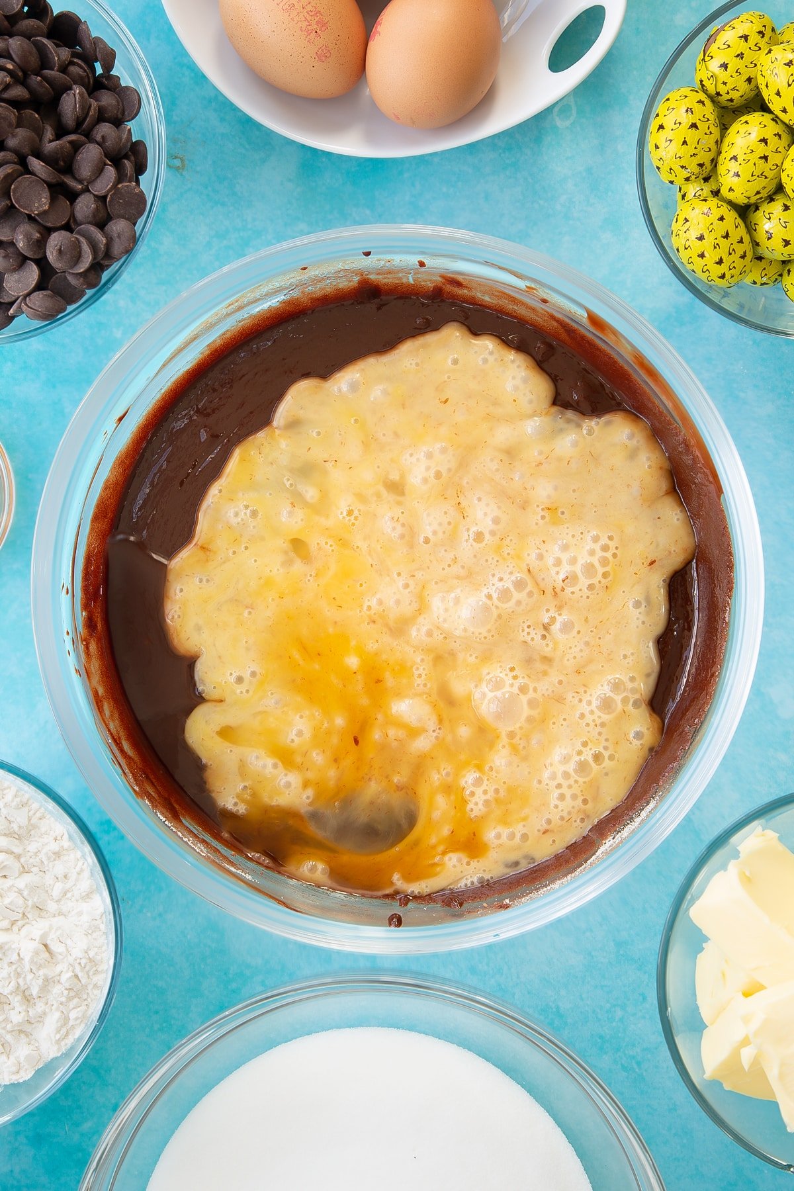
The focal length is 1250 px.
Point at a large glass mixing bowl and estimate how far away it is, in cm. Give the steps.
Position in the image: (169, 363)
Edges: (342, 232), (390, 947)
Apparent size = sqrt((390 - 342)^2 + (947 - 232)^2) = 717 px
Actual size ≈ 22.4 cm
Distance from the camera = focal length * actual size / apparent size = 1250 * 22.4 / 717 = 39.1 cm
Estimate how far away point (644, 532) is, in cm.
39.2
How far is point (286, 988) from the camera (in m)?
0.392
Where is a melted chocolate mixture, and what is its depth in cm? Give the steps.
Position in the image: (241, 411)
Edges: (88, 559), (716, 501)
Apparent size = sqrt((716 - 88)^2 + (559 - 501)^2) = 631 px
Actual size ≈ 19.9 cm
Distance from the camera = focal length * actual size / apparent size = 1250 * 19.9 / 631 = 39.4 cm
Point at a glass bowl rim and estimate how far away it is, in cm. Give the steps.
Position in the image: (400, 248)
Edges: (305, 236), (513, 933)
Apparent size = sqrt((513 - 305)^2 + (933 - 236)^2) = 727 px
Actual size ≈ 22.5 cm
Distance from the camera = focal length * actual size / apparent size = 1250 * 22.5 / 727 = 38.7 cm
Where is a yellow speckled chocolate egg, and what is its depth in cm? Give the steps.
Position in the image: (734, 59)
Edges: (713, 99), (759, 12)
Apparent size = sqrt((759 - 713)^2 + (99 - 12)^2) = 98 px
Actual size ≈ 2.8 cm
Distance from the camera = focal length * actual size / apparent size = 1250 * 2.8 / 98 = 35.7 cm
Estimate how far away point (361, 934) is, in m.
0.396
